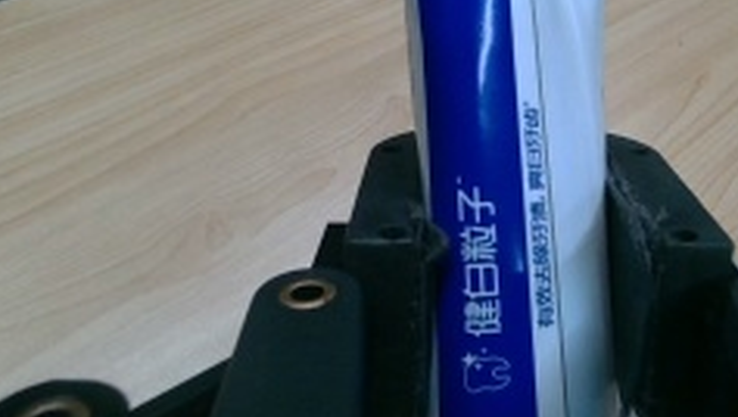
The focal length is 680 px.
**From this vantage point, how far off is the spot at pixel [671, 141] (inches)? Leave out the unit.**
12.6

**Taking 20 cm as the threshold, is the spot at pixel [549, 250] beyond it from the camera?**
Nope

